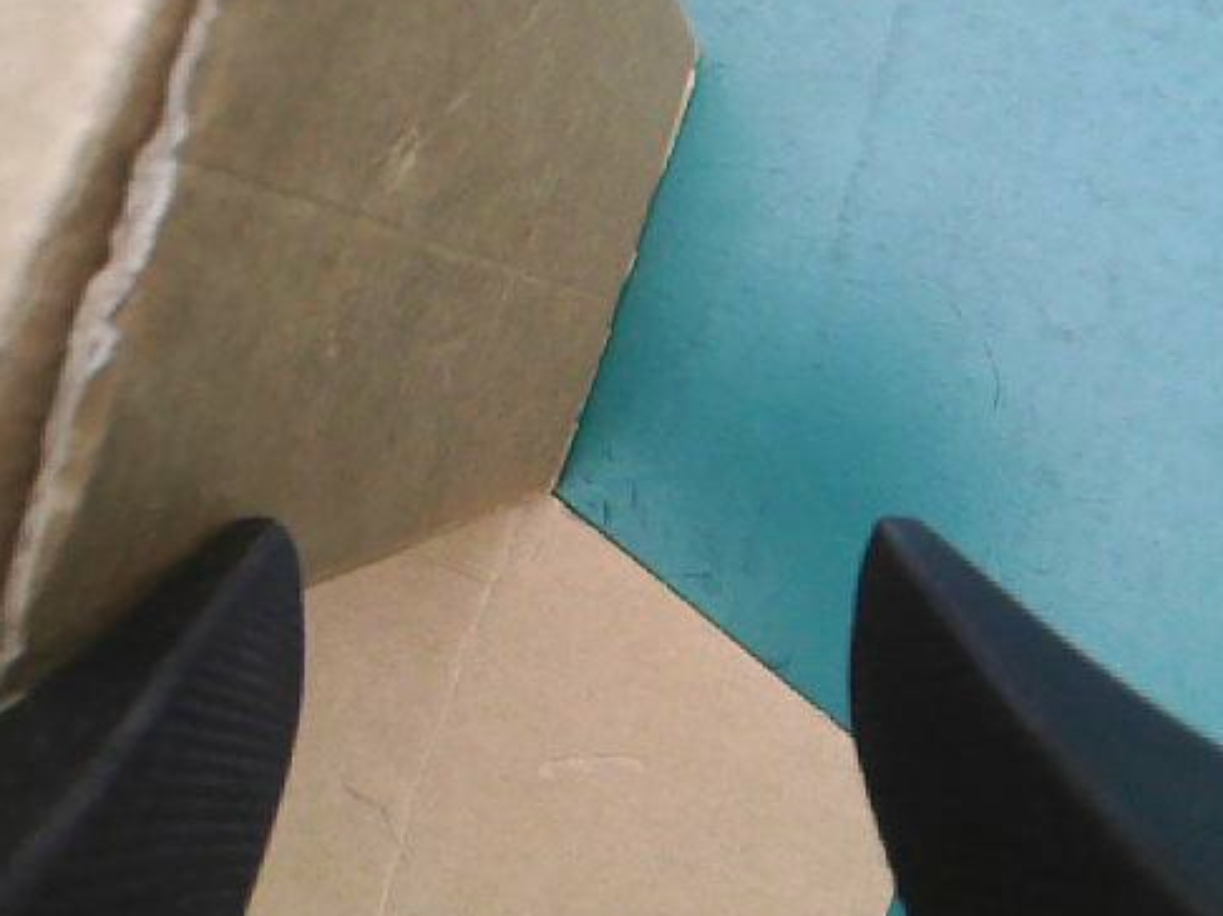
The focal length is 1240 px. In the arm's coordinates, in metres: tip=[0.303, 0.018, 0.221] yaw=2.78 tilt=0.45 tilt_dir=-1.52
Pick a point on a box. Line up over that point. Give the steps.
Box: pixel (383, 240)
Spot straight below the gripper: (687, 463)
Offset right in the image: about -0.021 m
Offset up in the image: about 0.036 m
Image right, in the arm's axes = (cos(yaw), sin(yaw)) = (cos(2.78), sin(2.78)) = (-0.935, 0.354)
Image up, in the arm's axes = (-sin(yaw), cos(yaw)) = (-0.354, -0.935)
Move = offset right * image right + offset up * image up = -0.021 * (-0.935, 0.354) + 0.036 * (-0.354, -0.935) = (0.007, -0.041) m
Target = tip + move = (0.303, 0.018) + (0.007, -0.041) = (0.310, -0.023) m
Length of the move = sqrt(0.007^2 + (-0.041)^2) = 0.042 m
Already lined up (within 0.02 m)? 0.042 >= 0.02, so no
